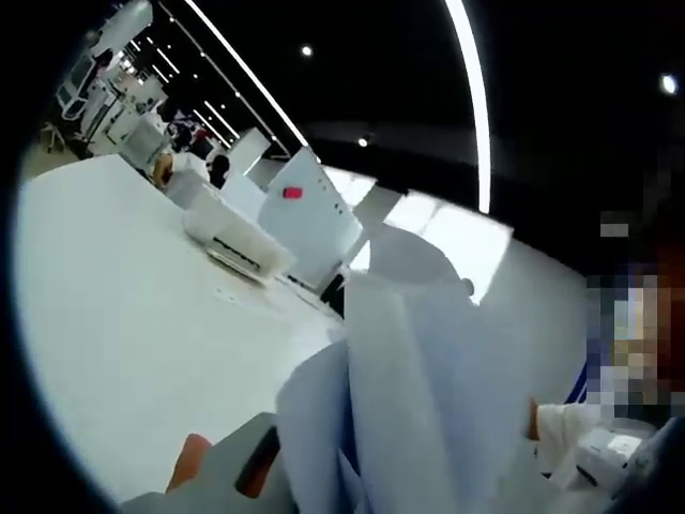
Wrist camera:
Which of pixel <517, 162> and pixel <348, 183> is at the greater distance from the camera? Pixel <348, 183>
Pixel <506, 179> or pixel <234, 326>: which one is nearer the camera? Pixel <234, 326>
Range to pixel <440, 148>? About 8.0 ft
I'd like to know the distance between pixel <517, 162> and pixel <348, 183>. About 9.9 ft
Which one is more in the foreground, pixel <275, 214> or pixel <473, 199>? Pixel <275, 214>
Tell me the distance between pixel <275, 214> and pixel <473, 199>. About 8.7 ft
